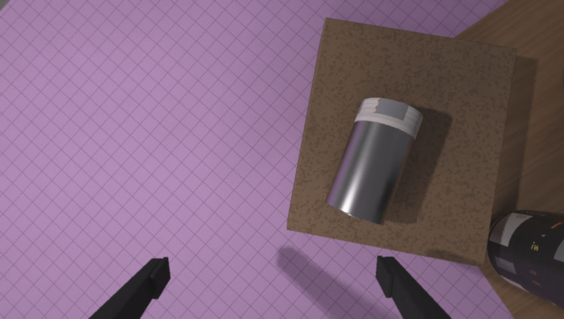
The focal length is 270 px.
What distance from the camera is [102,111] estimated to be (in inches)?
8.25

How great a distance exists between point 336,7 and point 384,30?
0.058m

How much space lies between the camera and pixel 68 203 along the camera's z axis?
207 mm

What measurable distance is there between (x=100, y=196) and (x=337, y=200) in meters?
0.181

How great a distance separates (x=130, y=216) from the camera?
0.205 m

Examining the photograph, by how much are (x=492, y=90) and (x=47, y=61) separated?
31.9 centimetres

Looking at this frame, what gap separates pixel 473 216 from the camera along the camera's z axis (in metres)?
0.162

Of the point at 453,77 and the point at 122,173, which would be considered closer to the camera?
the point at 453,77

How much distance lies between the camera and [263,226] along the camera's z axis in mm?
202

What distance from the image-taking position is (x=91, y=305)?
7.99 inches

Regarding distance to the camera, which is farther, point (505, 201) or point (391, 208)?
point (505, 201)

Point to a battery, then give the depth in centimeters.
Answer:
(374, 159), 13.3 centimeters

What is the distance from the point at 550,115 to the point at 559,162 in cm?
3.4

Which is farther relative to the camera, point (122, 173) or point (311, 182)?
point (122, 173)

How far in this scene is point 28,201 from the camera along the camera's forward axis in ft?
0.682

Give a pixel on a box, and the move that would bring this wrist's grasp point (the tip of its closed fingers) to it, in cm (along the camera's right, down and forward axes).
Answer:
[441, 151], offset (10.2, -5.5, 3.7)

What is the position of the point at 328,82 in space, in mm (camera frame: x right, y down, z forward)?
(29, -48, 168)

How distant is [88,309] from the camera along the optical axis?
0.203 metres

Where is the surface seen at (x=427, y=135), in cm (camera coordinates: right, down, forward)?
(8.9, -1.4, 16.5)
